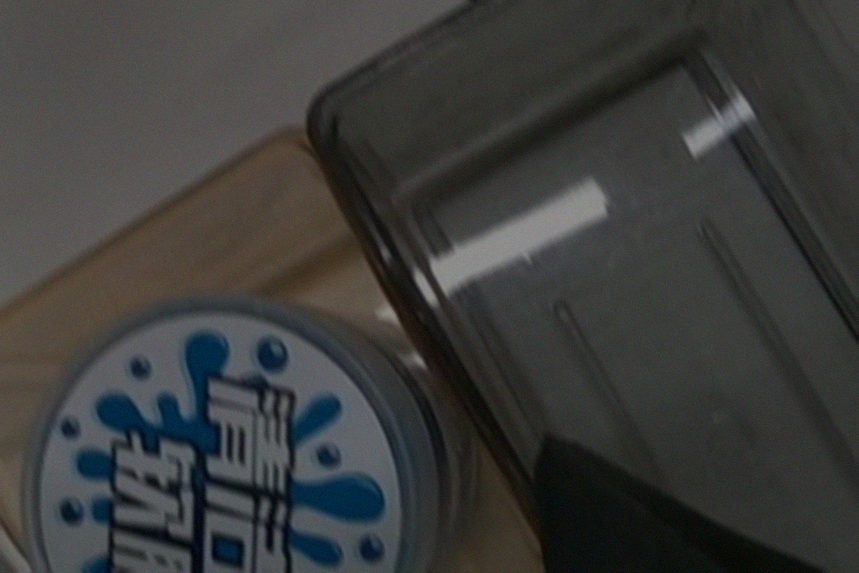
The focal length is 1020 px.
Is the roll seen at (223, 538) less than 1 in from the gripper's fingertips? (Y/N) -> Y
